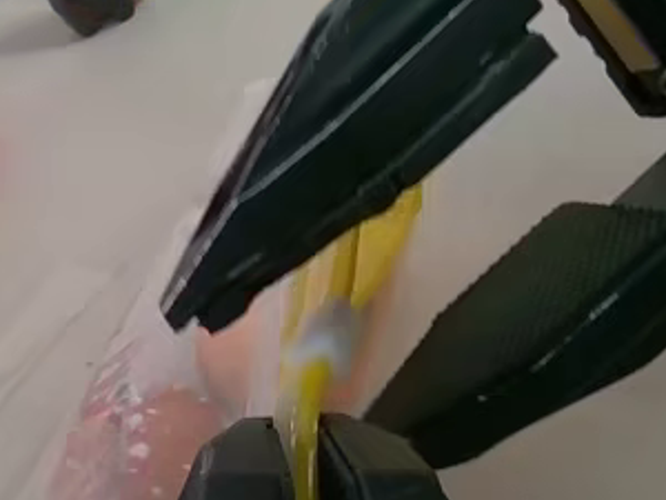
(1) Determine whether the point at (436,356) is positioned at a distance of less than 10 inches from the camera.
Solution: yes
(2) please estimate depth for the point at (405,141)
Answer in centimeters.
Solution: 9.5 centimeters
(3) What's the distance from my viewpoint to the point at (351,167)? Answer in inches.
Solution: 3.7 inches
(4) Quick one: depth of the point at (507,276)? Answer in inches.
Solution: 5.1 inches
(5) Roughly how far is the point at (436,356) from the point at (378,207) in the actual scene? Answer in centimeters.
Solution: 3.2 centimeters
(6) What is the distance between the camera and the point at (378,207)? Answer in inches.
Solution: 3.9 inches
